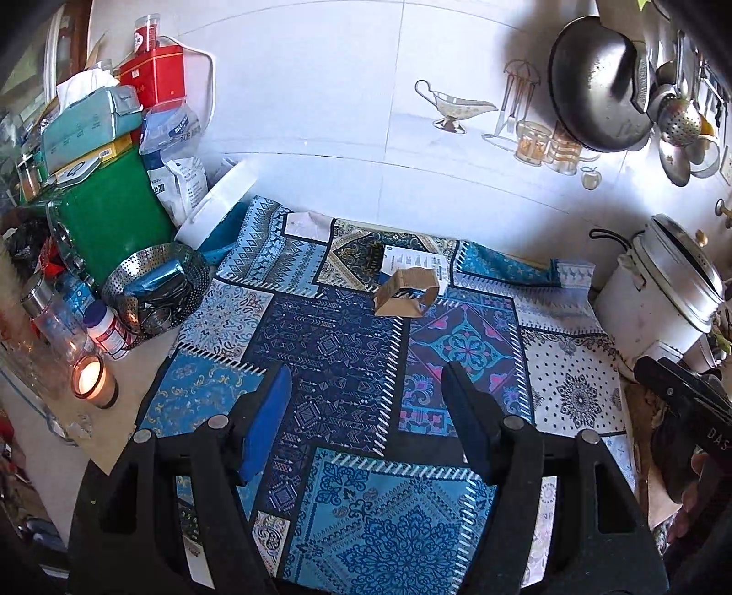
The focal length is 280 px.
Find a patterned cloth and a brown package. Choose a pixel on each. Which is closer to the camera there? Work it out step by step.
Patterned cloth: at (377, 525), depth ≈ 21.9 cm
Brown package: at (415, 278), depth ≈ 38.3 cm
Depths: 21.9 < 38.3
Answer: patterned cloth
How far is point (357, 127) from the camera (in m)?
0.377
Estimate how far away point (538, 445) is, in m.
0.061
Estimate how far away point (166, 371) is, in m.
0.306
